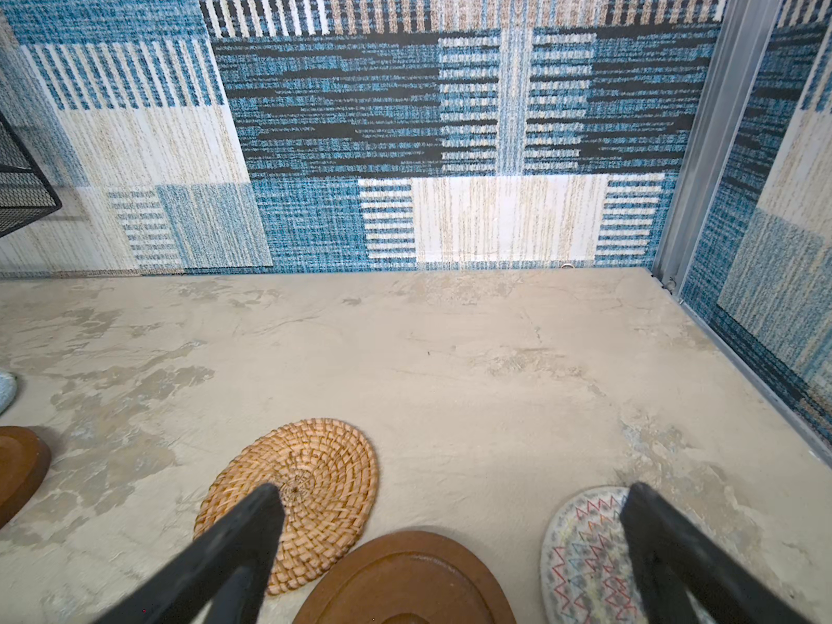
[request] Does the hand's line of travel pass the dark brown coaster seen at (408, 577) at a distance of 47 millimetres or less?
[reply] no
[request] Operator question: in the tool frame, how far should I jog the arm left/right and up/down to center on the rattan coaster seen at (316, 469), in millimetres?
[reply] You'd move 88 millimetres left and 107 millimetres down.
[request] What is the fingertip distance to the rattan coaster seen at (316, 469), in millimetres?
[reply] 173 millimetres.
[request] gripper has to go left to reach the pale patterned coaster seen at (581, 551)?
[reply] no
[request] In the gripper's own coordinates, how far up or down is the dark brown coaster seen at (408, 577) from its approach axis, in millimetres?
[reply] The gripper should go 111 millimetres down.
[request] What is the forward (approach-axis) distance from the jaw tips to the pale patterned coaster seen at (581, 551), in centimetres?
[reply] Around 5.4 centimetres forward.
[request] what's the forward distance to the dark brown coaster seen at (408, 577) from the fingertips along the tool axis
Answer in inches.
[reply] 1.7 inches ahead.
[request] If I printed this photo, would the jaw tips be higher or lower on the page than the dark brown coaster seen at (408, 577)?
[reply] In the photo, the jaw tips appear higher than the dark brown coaster seen at (408, 577).
